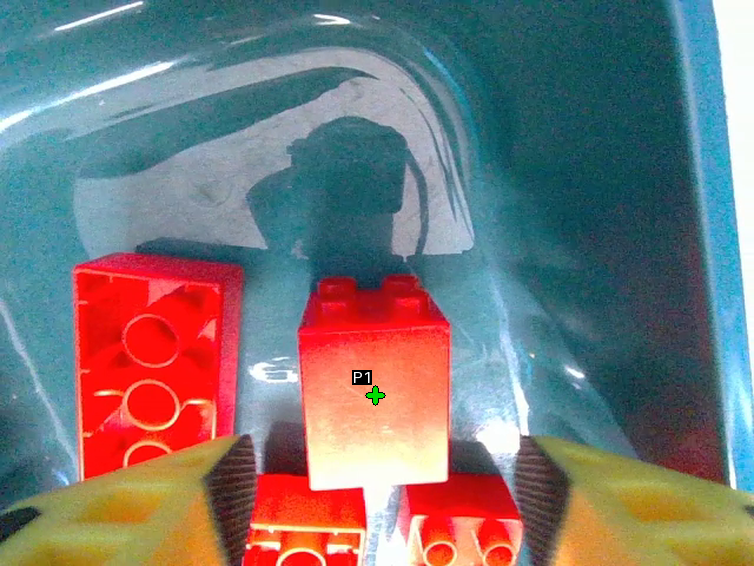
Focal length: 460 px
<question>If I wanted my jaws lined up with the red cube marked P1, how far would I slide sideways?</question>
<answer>left 0.2 centimetres</answer>
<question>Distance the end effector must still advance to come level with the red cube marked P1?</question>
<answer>1.0 centimetres</answer>
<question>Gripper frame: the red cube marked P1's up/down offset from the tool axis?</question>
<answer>up 0.8 centimetres</answer>
